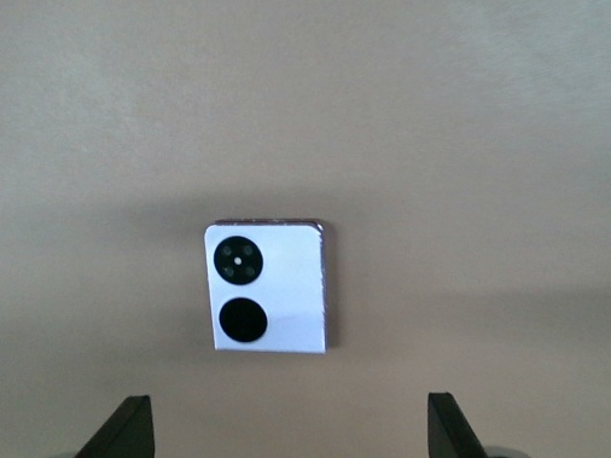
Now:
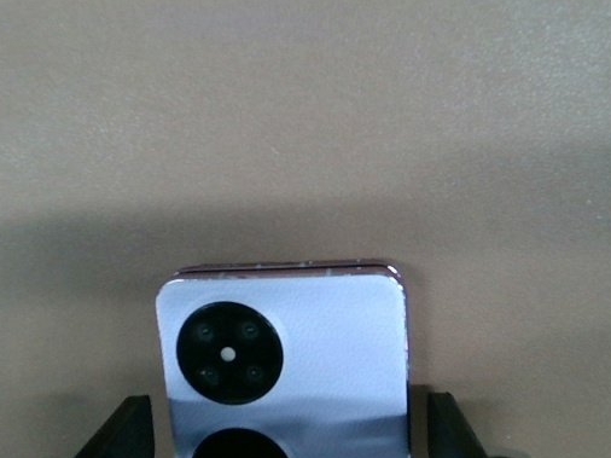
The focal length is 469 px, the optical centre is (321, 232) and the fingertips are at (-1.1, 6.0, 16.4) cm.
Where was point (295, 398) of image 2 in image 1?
[268, 284]
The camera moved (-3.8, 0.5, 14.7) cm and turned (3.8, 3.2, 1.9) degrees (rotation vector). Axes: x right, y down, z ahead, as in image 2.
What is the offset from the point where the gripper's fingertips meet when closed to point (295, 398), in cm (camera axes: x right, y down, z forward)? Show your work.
Match in image 1: (268, 284)
Lens distortion: small
Without the rotation = (268, 284) rotated by (-3.8, -3.2, -1.9) degrees = (243, 319)
Shift in y = 319 - 398 = -79 px
Pixels from centre = 319 - 232 = 87 px
Depth = (focal length * move down - pixels from centre * move ahead) / shift = (469 * 0.5 - 87 * 14.7) / (-79) = (234.5 - 1278.9) / (-79) = -1044.4 / (-79) = 13.2 cm
Right of the camera = (x - centre x) * depth / focal length = (295 - 321) * 13.2 / 469 = -0.7 cm
Down from the camera = (y - centre y) * depth / focal length = (398 - 232) * 13.2 / 469 = 4.7 cm
Offset = (right, down, depth) - fingertips = (-0.7, 4.7, 13.2) - (-1.1, 6.0, 16.4) = (0.4, -1.3, -3.2) cm
If I closed now, would that point be between the fingertips? maybe
